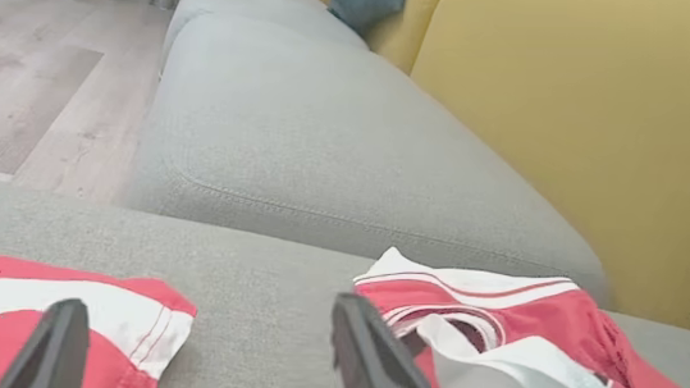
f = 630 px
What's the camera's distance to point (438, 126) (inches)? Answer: 42.8 in
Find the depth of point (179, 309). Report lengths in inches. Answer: 11.9 in
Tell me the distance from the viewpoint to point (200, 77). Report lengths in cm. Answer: 96.4 cm
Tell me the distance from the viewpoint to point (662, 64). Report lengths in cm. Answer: 89.7 cm
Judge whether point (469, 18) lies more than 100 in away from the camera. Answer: No
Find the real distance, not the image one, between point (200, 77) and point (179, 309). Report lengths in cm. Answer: 71.8 cm
